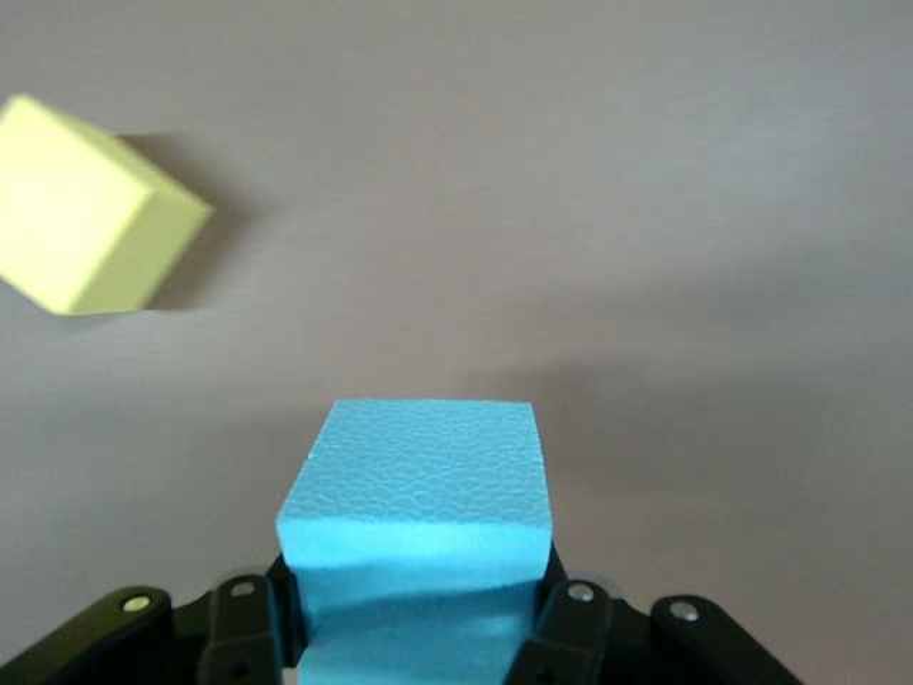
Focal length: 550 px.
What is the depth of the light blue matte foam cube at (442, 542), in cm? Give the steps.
True size ≈ 5.7 cm
Edges: (280, 542), (549, 542)
Size in the image = 549 - 280 = 269 px
Depth = focal length · true size / size in the image = 550 · 5.7 / 269 = 11.7 cm
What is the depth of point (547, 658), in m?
0.087
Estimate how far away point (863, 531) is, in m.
0.306
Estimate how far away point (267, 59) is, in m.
0.266
